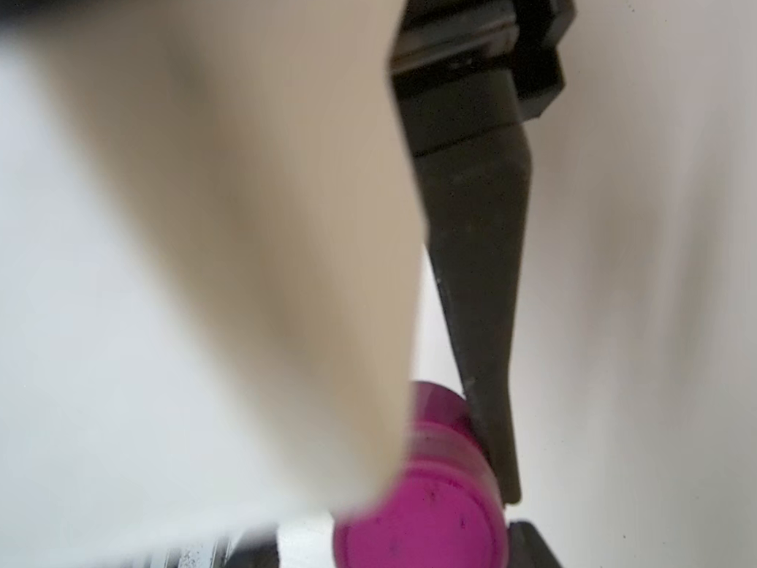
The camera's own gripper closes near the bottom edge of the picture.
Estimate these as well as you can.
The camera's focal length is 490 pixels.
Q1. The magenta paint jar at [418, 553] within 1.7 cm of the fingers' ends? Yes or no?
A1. Yes.

